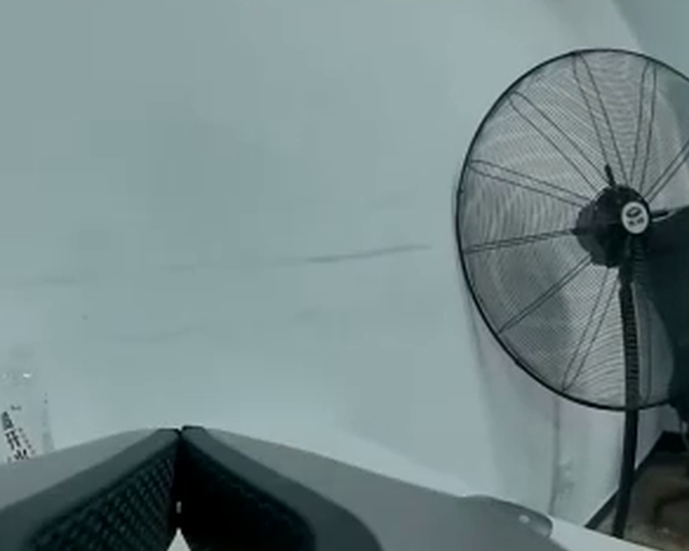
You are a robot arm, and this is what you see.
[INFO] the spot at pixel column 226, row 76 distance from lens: 25 inches
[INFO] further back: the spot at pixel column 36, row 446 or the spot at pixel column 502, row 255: The spot at pixel column 502, row 255
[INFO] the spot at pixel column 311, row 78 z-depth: 29 inches
